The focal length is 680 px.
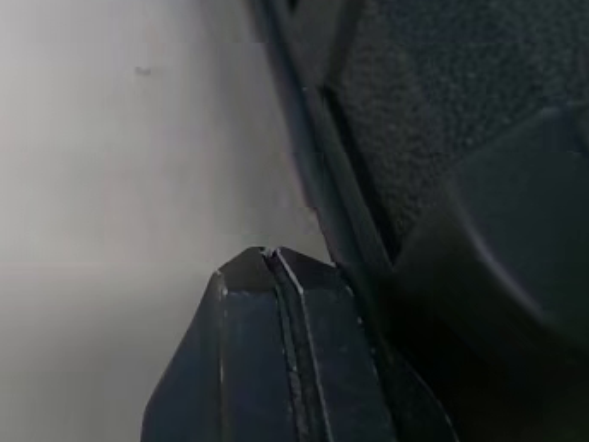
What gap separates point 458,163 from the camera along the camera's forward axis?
6.6 centimetres

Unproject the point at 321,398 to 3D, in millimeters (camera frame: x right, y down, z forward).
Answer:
(2, 16, 63)

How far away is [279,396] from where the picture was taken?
0.063 meters

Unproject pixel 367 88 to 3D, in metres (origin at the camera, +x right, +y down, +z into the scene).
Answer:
(0.009, -0.016, 0.085)

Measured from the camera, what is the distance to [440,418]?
2.58 inches

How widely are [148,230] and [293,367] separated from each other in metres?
0.065

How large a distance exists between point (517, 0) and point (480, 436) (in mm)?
47

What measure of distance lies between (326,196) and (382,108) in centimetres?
1.5

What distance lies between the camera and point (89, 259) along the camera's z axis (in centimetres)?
11.9

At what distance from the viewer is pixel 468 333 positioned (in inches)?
2.64

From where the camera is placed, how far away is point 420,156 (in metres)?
0.075

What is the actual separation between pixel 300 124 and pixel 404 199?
0.086 feet

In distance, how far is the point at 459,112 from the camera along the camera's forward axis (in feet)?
0.236

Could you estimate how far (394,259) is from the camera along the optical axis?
0.078 m

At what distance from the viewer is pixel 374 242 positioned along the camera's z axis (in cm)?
8.2

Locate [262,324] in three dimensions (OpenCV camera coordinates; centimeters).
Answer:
(-0.3, 1.1, 6.9)

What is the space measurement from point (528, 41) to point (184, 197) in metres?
0.073
